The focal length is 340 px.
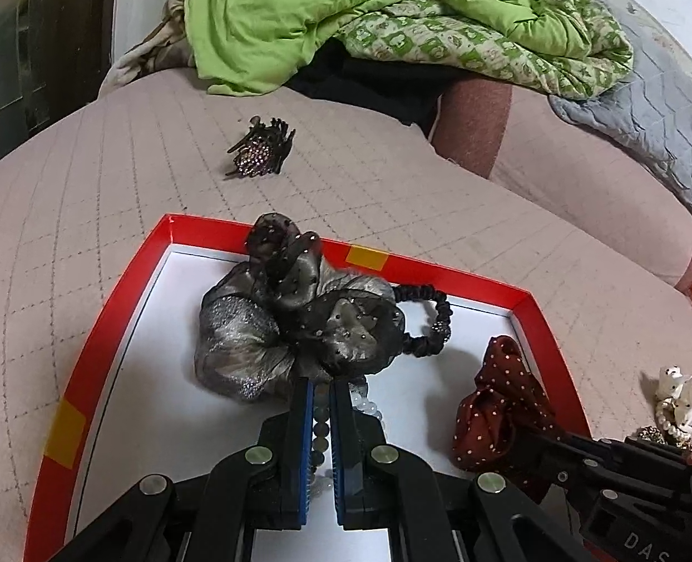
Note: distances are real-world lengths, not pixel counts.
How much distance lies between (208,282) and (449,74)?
53.1cm

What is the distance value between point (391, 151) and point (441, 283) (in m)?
0.262

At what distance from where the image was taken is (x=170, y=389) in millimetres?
137

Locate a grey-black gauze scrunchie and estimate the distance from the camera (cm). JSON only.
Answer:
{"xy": [269, 339], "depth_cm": 13.4}

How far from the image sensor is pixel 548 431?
130 millimetres

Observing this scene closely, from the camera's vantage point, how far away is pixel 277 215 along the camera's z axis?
154 mm

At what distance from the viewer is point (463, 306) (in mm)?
241

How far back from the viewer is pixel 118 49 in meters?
0.624

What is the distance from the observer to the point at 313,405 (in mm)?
106

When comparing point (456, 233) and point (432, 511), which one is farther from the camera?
point (456, 233)

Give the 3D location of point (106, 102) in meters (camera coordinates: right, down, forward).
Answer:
(-0.353, -0.279, 0.370)

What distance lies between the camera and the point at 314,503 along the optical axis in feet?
0.391

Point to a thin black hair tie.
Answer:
[430,322]

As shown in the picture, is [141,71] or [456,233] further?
[141,71]

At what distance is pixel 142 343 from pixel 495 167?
56.7 cm

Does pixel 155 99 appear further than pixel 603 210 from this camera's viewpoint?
No

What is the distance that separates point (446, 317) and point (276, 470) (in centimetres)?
16.5

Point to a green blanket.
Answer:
[352, 0]

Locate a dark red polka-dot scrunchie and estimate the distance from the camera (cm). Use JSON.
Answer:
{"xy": [497, 417], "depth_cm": 13.9}

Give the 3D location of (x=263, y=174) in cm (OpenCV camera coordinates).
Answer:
(-7.6, -10.1, 30.5)

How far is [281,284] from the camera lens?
13.8 centimetres

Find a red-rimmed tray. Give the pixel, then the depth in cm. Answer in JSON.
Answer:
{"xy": [102, 339], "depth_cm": 12.4}
